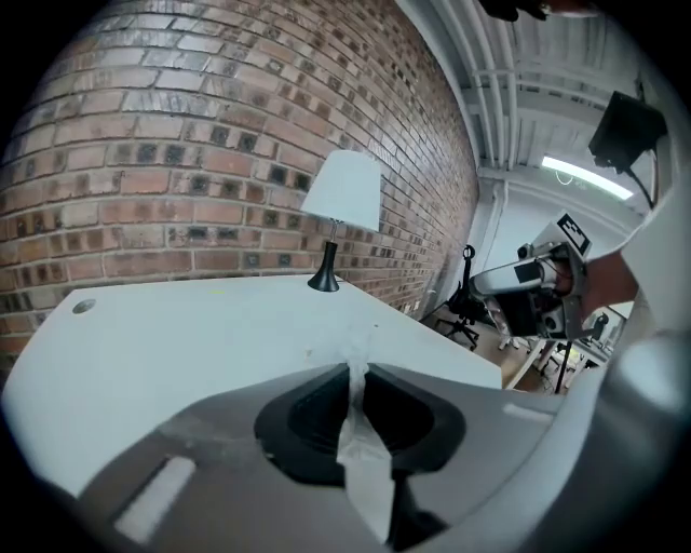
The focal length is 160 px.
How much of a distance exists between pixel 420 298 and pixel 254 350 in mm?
1664

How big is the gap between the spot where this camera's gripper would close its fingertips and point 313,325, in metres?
0.20

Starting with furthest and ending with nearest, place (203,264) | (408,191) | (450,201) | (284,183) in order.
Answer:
(450,201) → (408,191) → (284,183) → (203,264)

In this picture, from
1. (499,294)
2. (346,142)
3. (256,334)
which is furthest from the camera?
(346,142)

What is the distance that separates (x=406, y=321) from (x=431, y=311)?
2187mm

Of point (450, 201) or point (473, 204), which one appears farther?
point (473, 204)

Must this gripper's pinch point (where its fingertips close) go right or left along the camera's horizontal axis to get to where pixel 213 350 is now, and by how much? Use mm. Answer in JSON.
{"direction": "left", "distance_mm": 194}

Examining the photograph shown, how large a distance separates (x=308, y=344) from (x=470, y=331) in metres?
2.44

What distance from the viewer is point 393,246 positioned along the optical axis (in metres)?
0.90

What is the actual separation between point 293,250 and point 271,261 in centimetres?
7.8

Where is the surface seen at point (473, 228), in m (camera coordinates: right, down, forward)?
(2.178, -0.942, 2.405)

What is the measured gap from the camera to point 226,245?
0.36 metres

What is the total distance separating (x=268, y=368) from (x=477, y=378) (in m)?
0.35

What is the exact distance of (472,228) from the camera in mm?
2415

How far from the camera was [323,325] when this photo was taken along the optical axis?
0.30 metres

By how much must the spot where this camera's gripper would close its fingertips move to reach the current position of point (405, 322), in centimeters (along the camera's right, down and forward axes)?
(13.1, 4.9, 28.1)

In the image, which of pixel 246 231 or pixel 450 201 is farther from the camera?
pixel 450 201

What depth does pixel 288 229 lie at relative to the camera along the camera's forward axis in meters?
0.46

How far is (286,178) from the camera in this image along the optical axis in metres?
0.39

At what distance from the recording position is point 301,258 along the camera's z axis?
0.53 m

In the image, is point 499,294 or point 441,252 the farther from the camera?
point 441,252

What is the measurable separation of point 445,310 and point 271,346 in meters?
3.01

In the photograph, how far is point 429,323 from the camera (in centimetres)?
211.9

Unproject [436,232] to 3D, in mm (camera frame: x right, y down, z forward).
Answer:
(763, -431, 1305)

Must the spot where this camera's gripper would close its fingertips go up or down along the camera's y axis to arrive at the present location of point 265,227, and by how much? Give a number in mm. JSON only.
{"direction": "up", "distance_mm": 204}

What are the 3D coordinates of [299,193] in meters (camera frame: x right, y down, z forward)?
(-0.149, -0.261, 0.439)

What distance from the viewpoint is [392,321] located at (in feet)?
1.25
